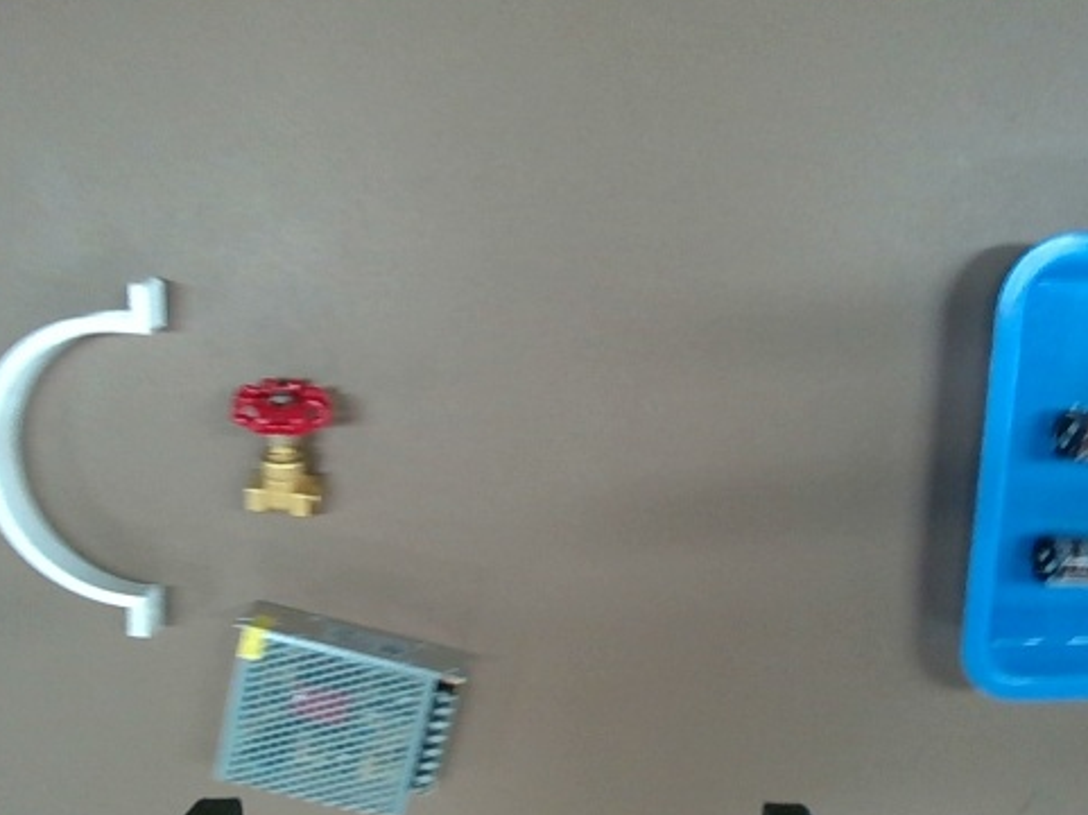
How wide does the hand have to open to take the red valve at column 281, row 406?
approx. 1.9 inches

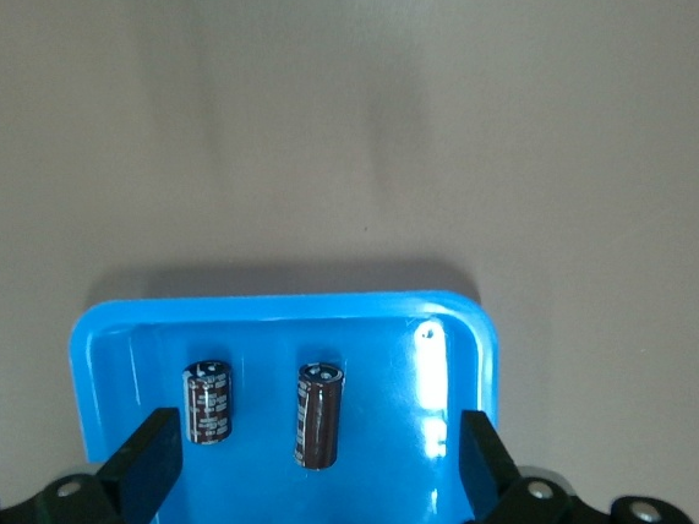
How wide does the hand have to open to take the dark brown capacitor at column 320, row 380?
approx. 1.0 inches

